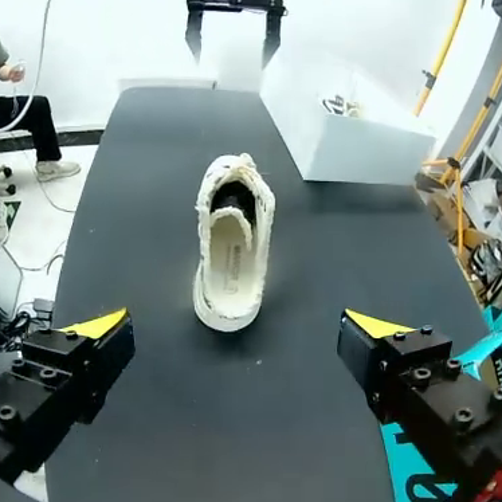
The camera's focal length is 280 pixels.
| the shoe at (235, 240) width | 2.9 inches. |
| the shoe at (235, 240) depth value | 12.6 inches. |
